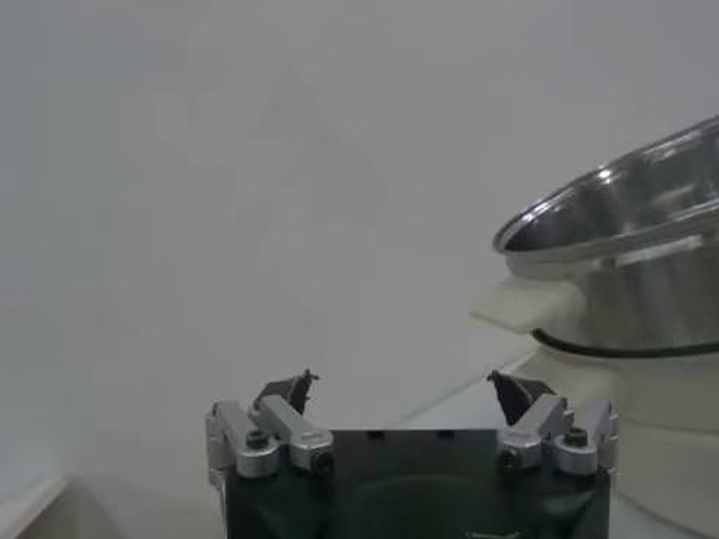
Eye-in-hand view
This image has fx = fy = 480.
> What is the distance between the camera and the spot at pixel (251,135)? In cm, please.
60.0 cm
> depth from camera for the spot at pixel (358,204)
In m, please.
0.622 m
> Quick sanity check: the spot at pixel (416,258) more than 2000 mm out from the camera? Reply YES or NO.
NO
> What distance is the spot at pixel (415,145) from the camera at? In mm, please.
614 mm
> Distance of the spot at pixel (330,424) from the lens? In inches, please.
26.5 in
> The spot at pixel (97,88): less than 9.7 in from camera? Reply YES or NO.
NO
